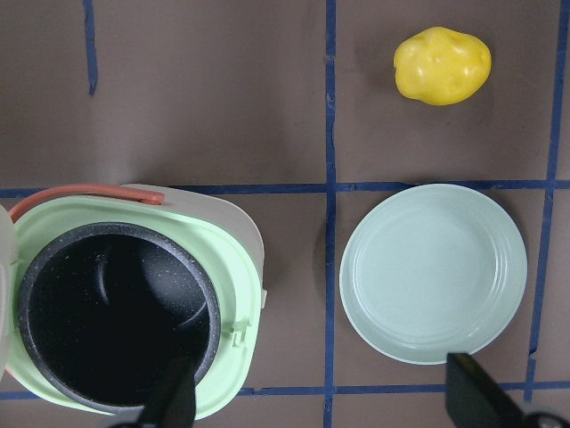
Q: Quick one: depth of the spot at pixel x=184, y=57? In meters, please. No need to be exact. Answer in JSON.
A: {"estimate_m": 0.42}
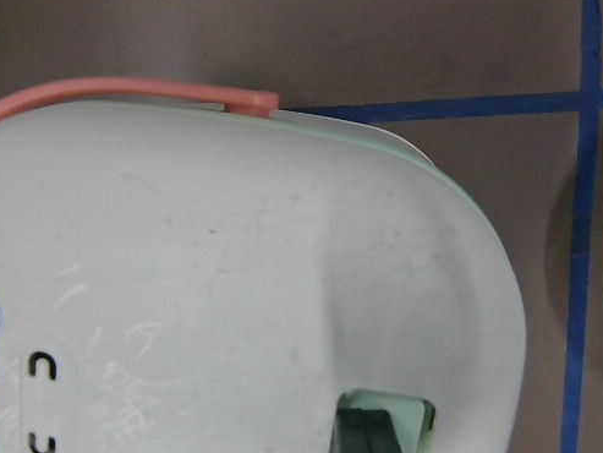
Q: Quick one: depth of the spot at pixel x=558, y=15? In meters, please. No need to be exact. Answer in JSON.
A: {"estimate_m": 0.29}
